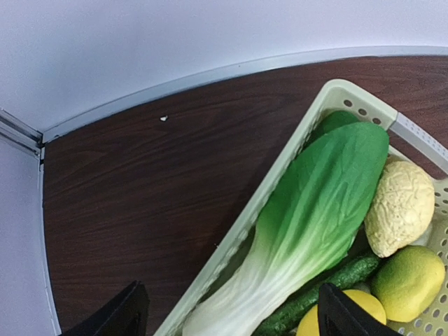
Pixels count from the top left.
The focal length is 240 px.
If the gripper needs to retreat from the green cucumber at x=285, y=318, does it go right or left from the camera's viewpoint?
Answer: Left.
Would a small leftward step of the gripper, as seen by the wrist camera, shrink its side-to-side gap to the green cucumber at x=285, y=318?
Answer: No.
